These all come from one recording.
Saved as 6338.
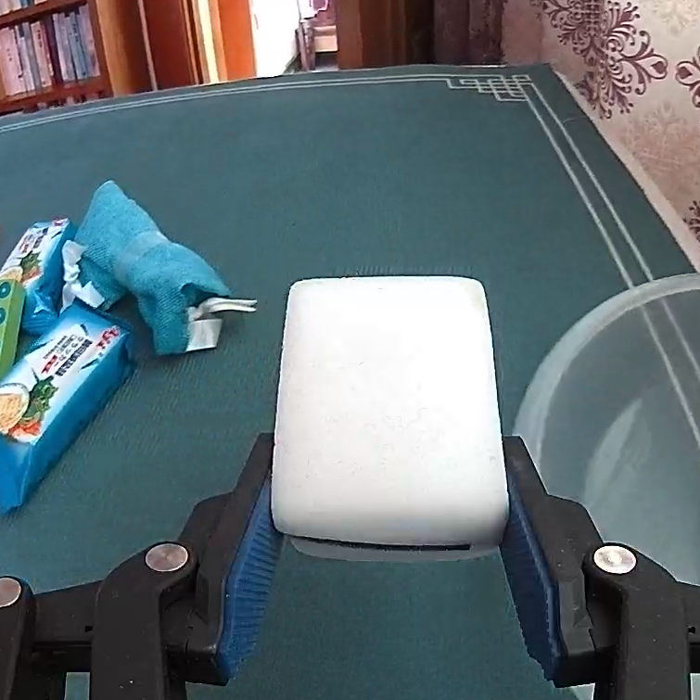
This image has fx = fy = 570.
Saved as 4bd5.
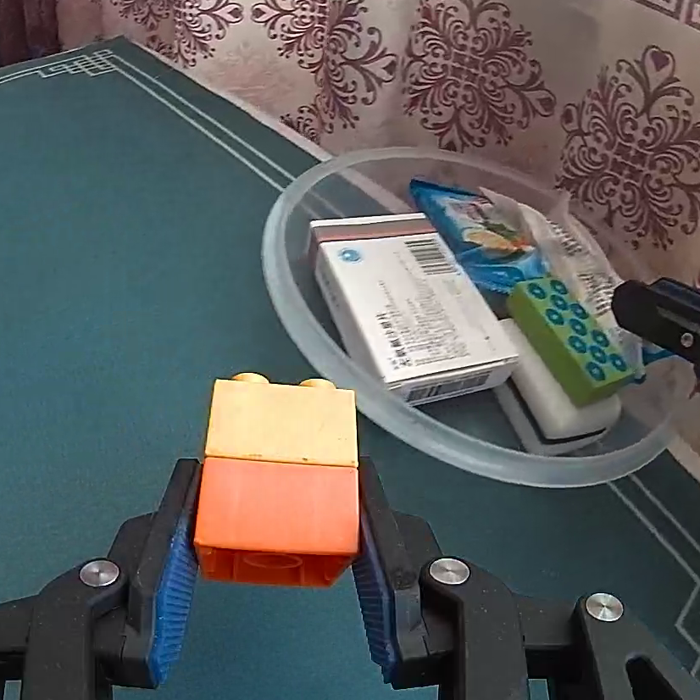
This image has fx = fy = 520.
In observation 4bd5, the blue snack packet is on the right.
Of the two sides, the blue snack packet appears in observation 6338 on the left.
